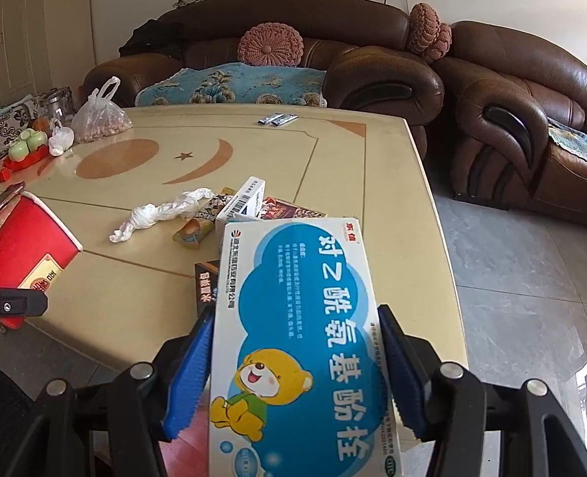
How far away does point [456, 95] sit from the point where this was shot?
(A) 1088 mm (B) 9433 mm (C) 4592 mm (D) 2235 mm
A
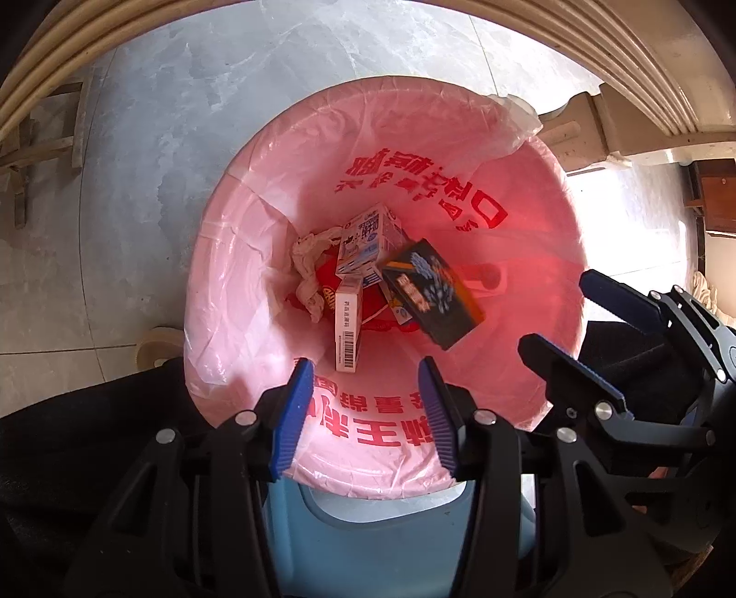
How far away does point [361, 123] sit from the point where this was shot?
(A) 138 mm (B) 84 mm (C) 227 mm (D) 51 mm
A
